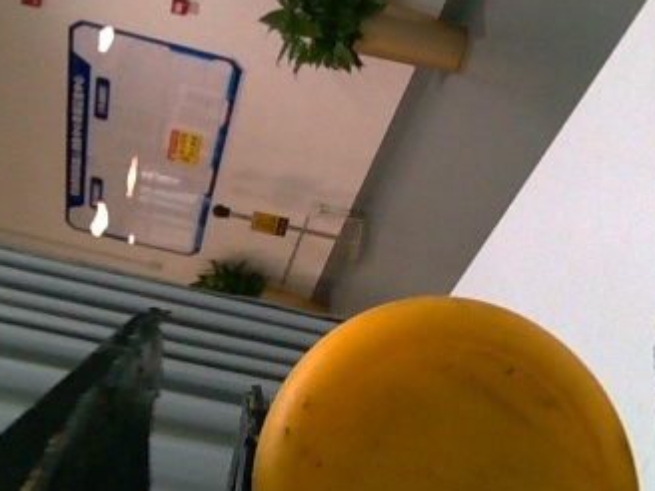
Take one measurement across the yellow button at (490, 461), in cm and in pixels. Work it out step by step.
Physical size ~ 3.9 cm
Endpoints: (252, 461), (632, 461)
Size in pixels = 632 - 252 = 380 px
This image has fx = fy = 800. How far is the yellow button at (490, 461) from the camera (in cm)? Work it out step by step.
Depth = focal length * physical size / size in pixels = 800 * 3.9 / 380 = 8.2 cm
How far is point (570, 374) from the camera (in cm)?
8.3
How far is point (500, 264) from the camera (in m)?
0.73
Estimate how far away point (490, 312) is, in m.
0.08
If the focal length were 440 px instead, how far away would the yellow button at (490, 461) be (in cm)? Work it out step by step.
Depth = focal length * physical size / size in pixels = 440 * 3.9 / 380 = 4.5 cm
